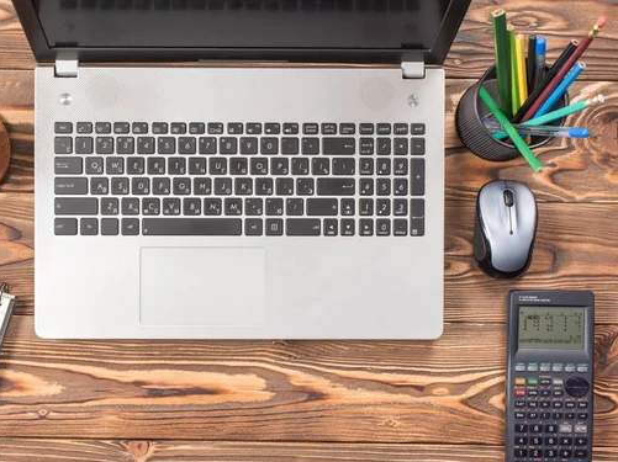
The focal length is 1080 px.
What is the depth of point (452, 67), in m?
1.028
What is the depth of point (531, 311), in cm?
101.2
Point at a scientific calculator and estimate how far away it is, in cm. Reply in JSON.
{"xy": [550, 382], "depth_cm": 100.7}
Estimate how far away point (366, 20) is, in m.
0.953
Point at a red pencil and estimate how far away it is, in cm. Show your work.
Position in the image: (565, 68)
Opposite edges: (518, 122), (606, 17)
Apparent size = √((606 - 518)² + (122 - 17)²) = 137 px
Actual size ≈ 11.4 cm
Depth = focal length · actual size / apparent size = 1080 · 11.4 / 137 = 89.9 cm
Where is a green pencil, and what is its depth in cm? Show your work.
Position in the image: (502, 60)
Opposite edges: (498, 9), (508, 116)
Apparent size = √((508 - 498)² + (116 - 9)²) = 107 px
Actual size ≈ 9.3 cm
Depth = focal length · actual size / apparent size = 1080 · 9.3 / 107 = 93.9 cm
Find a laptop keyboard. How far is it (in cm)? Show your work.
Position in the image: (239, 178)
Opposite edges: (58, 178), (424, 181)
Apparent size = √((424 - 58)² + (181 - 178)²) = 366 px
Actual size ≈ 33.4 cm
Depth = focal length · actual size / apparent size = 1080 · 33.4 / 366 = 98.6 cm
